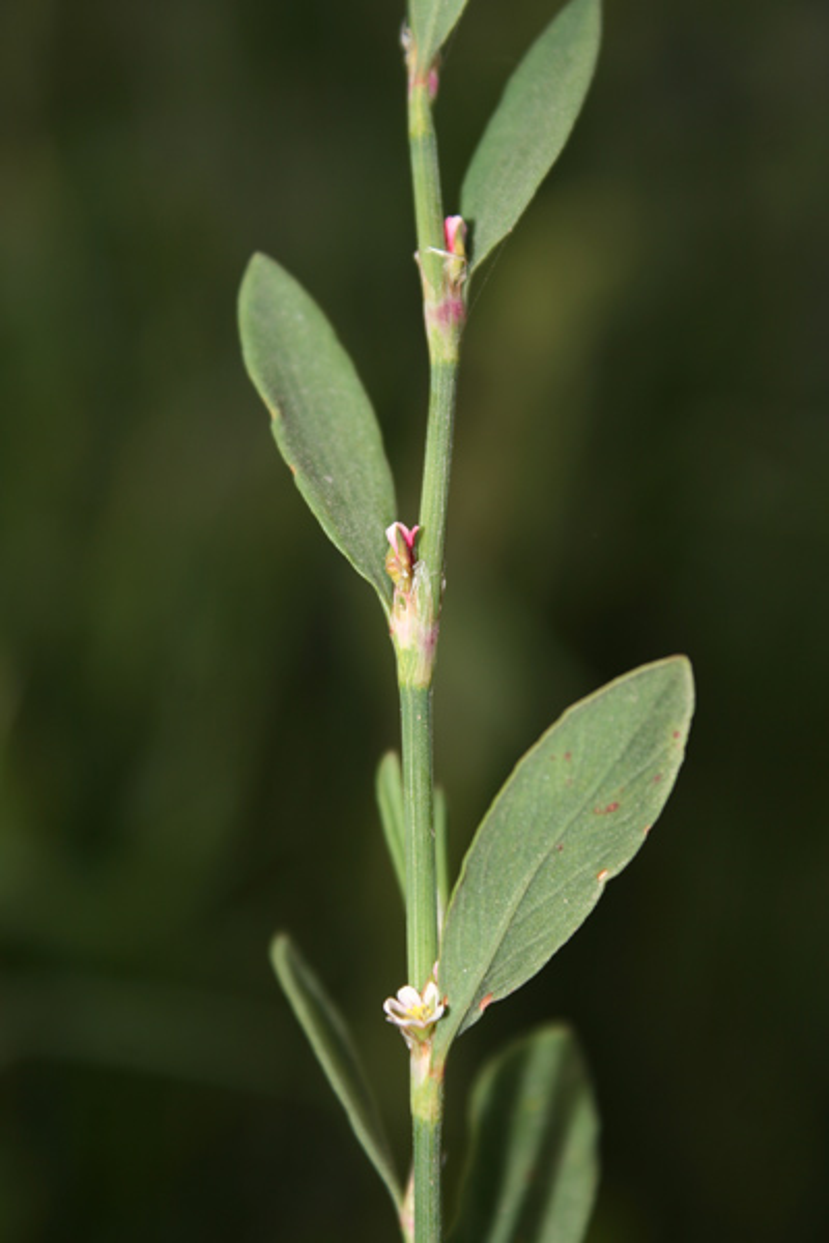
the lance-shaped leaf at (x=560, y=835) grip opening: 0.3 inches
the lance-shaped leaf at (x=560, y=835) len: 1.0 inches
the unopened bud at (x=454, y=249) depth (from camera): 4.5 inches
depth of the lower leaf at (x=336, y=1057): 4.6 inches
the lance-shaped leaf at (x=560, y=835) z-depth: 4.5 inches
